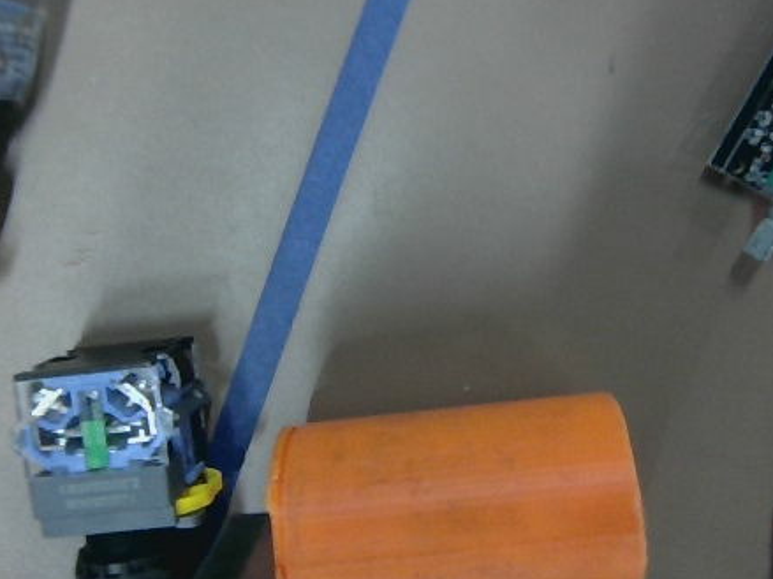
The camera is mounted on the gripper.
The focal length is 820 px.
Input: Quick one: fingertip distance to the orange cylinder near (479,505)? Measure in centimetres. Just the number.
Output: 1.6
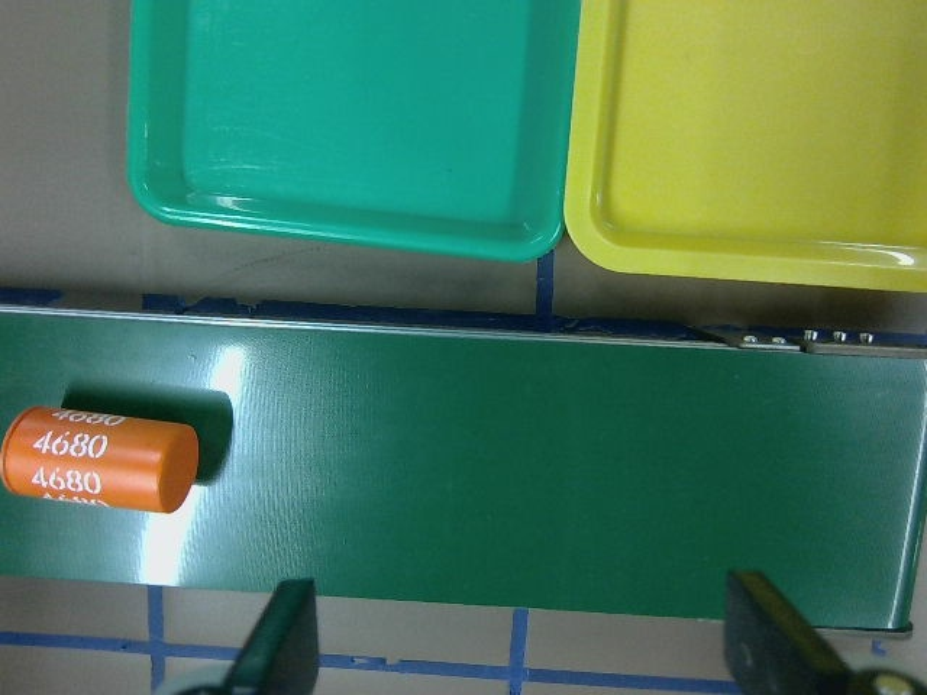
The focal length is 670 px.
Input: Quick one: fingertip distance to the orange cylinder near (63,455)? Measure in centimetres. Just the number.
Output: 26.6
